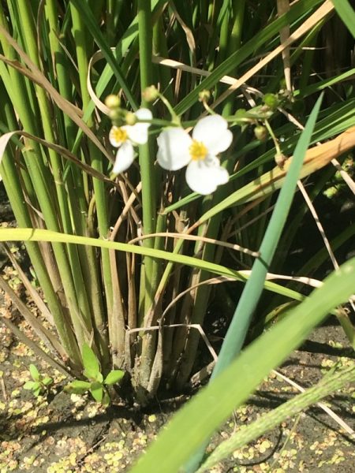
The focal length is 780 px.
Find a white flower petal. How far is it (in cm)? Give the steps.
Pixel: (205, 176)
Edges: (186, 176), (228, 175)
Size in pixels = sqrt((228 - 186)^2 + (176 - 175)^2) = 42 px
Real size ≈ 1.6 cm
Distance = focal length * real size / size in pixels = 780 * 1.6 / 42 = 29.7 cm
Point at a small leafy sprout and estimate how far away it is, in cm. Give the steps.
Pixel: (94, 378)
Edges: (83, 345), (105, 405)
Size in pixels = sqrt((105 - 83)^2 + (405 - 345)^2) = 64 px
Real size ≈ 3.7 cm
Distance = focal length * real size / size in pixels = 780 * 3.7 / 64 = 45.1 cm
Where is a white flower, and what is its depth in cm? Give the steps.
Pixel: (197, 153)
Edges: (166, 128), (228, 176)
Size in pixels = sqrt((228 - 166)^2 + (176 - 128)^2) = 78 px
Real size ≈ 3.0 cm
Distance = focal length * real size / size in pixels = 780 * 3.0 / 78 = 30.0 cm
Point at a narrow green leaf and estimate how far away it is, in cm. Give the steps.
Pixel: (90, 363)
Edges: (85, 343), (94, 378)
Size in pixels = sqrt((94 - 85)^2 + (378 - 343)^2) = 36 px
Real size ≈ 2.1 cm
Distance = focal length * real size / size in pixels = 780 * 2.1 / 36 = 45.5 cm
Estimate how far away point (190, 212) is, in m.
0.42
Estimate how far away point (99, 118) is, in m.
0.39
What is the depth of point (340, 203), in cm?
55.8
